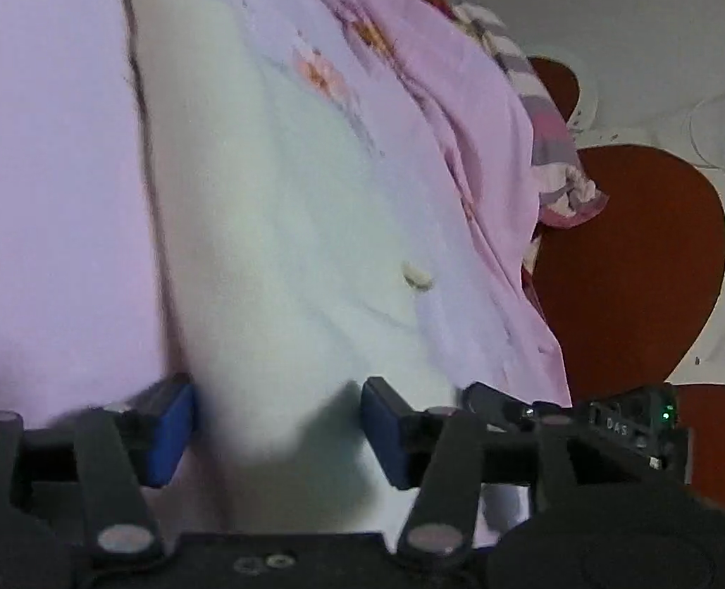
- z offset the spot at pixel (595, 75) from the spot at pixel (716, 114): 0.21m
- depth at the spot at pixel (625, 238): 1.13m
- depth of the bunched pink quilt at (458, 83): 0.81m
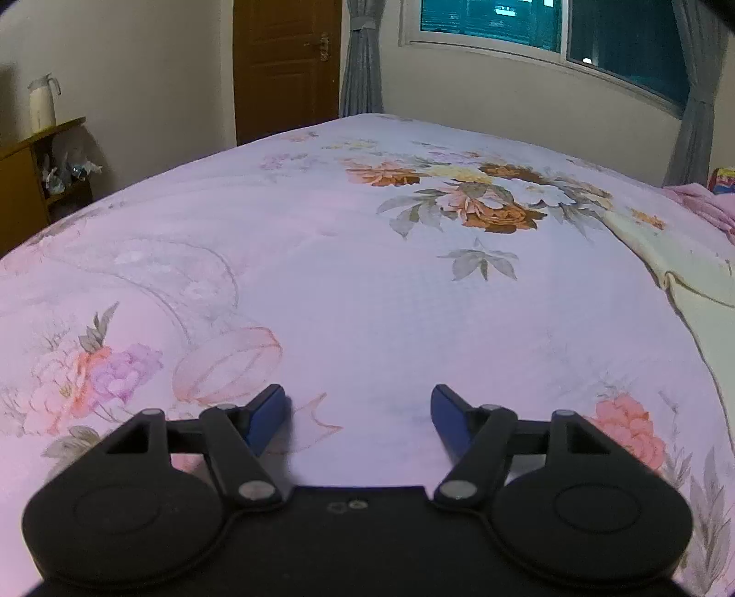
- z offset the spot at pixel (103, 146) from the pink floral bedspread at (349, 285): 1.10m
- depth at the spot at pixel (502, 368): 0.16m
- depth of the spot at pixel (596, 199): 0.44m
